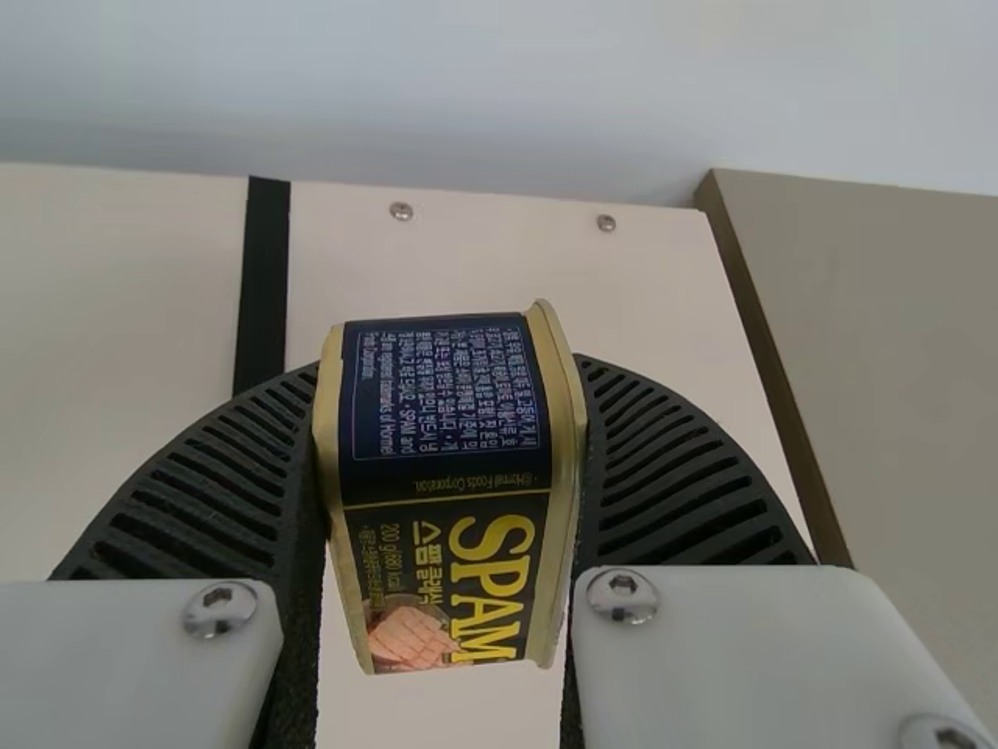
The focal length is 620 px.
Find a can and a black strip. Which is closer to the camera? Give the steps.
Can: at (454, 484), depth ≈ 9.9 cm
Black strip: at (261, 281), depth ≈ 32.3 cm
Comparison: 9.9 < 32.3
Answer: can
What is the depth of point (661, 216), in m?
0.418
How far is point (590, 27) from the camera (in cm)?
34.9
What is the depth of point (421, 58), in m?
0.352
